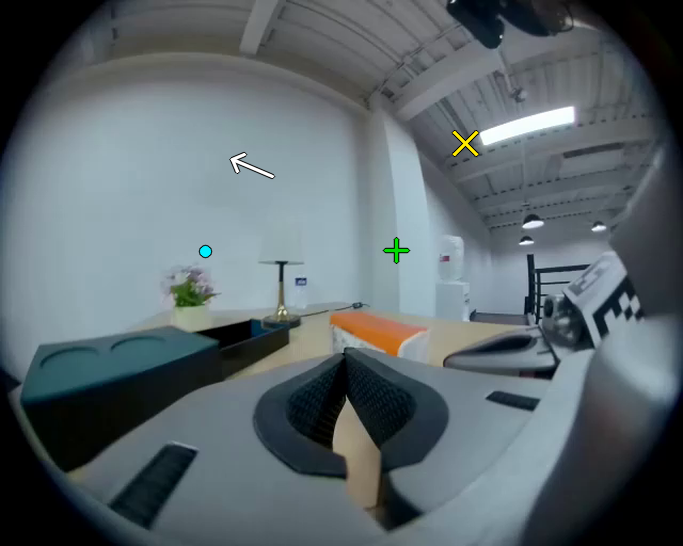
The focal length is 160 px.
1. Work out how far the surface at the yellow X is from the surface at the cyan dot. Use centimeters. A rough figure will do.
approximately 354cm
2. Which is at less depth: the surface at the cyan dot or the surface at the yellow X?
the surface at the cyan dot
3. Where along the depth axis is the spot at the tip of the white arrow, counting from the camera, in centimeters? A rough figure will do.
approximately 68cm
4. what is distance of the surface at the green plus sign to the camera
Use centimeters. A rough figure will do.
approximately 109cm
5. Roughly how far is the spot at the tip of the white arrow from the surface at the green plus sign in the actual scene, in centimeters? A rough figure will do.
approximately 117cm
